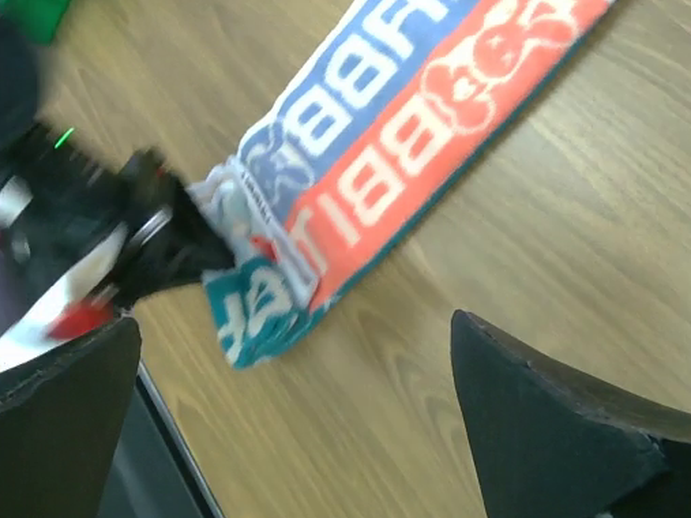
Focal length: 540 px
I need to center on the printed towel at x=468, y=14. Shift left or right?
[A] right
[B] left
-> [A] right
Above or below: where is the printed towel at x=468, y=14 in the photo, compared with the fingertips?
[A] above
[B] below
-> [A] above
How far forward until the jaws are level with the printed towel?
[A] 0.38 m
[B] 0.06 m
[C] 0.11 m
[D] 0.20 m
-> [D] 0.20 m
